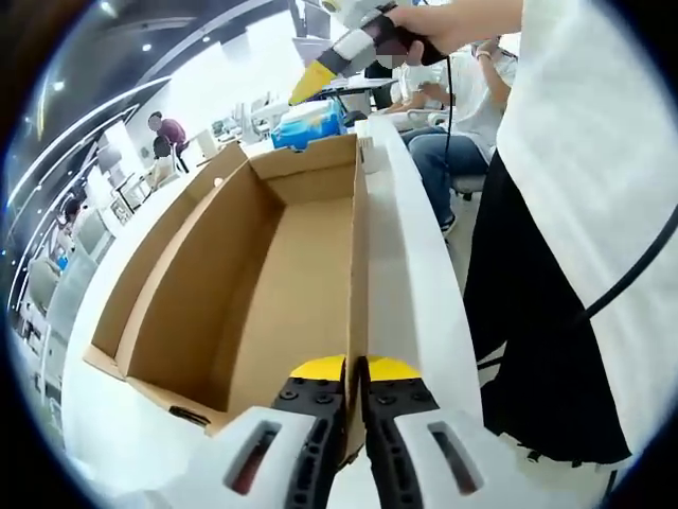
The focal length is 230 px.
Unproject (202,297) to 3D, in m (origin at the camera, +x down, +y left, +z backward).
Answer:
(0.034, 0.135, -0.170)

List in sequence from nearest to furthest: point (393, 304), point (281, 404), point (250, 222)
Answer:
point (281, 404) → point (393, 304) → point (250, 222)

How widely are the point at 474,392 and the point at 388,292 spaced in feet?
0.39

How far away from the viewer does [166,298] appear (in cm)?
13.0

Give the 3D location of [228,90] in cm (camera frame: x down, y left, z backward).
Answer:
(-304.0, 221.0, -271.2)

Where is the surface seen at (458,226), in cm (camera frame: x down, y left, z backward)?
(-20.1, -64.8, -124.0)

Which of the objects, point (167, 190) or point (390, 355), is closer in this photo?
point (390, 355)

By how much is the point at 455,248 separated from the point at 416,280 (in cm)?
107.4

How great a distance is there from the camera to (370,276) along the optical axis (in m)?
0.22

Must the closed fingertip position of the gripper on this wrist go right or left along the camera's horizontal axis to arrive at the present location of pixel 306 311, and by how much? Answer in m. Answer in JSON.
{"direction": "left", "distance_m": 0.037}

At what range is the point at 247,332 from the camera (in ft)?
0.61

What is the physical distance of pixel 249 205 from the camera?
0.26 m

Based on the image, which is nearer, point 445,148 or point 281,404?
point 281,404

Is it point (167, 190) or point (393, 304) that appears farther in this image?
point (167, 190)

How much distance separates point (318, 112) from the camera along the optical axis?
0.27 metres

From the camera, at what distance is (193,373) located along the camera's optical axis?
13.8cm

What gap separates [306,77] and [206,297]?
0.22 meters

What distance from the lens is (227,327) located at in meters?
0.19

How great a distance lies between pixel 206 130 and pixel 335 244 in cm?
420.0

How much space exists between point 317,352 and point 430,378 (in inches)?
3.56

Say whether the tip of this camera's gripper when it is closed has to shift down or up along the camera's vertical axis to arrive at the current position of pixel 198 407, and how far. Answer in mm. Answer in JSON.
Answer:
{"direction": "down", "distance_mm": 30}

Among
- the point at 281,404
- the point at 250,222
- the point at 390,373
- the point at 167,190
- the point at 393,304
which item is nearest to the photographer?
the point at 281,404

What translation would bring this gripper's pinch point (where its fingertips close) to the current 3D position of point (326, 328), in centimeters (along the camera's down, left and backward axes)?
(0.6, 1.7, -5.5)

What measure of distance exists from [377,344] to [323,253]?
110 millimetres

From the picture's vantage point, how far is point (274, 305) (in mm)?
202

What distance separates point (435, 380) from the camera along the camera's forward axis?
0.467 ft

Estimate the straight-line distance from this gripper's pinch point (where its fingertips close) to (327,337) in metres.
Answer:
0.05
